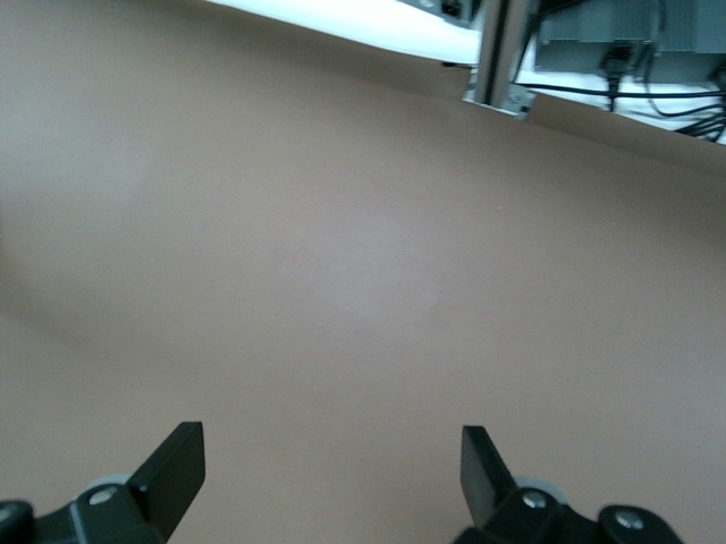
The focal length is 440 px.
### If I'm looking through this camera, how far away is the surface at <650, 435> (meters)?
roughly 0.459 meters

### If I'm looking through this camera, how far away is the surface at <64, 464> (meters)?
roughly 0.576 meters

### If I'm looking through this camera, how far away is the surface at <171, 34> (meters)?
roughly 0.677 meters

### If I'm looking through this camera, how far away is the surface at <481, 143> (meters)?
roughly 0.556 meters

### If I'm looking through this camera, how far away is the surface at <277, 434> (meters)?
roughly 0.534 meters

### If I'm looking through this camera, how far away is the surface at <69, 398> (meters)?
roughly 0.592 meters

